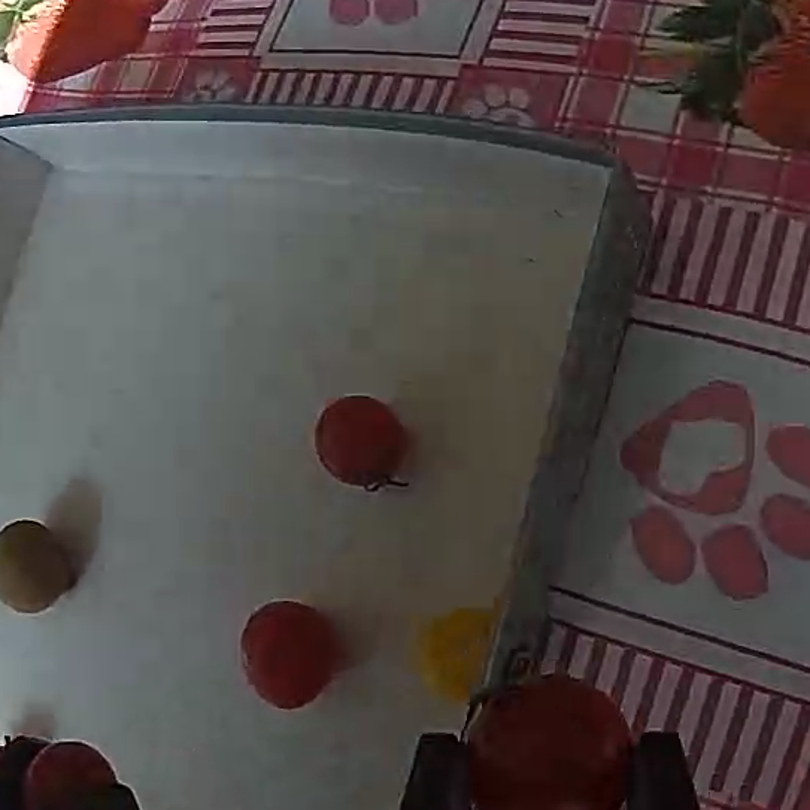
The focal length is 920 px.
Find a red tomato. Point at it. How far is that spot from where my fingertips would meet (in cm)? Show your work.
Where the fingertips would meet: pixel (551, 785), depth ≈ 12.9 cm
Red tomato: pixel (552, 743), depth ≈ 11.1 cm
Forward = object depth − fingertip depth = 11.1 − 12.9 = -1.8 cm
Right of the fingertips ≈ 0.0 cm
Down from the fingertips ≈ -1.1 cm
Distance = √(forward² + right² + down²) = √((-1.8)² + 0.0² + (-1.1)²) = 2.1 cm
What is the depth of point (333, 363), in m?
0.21
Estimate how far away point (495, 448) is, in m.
0.20
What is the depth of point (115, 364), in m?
0.24
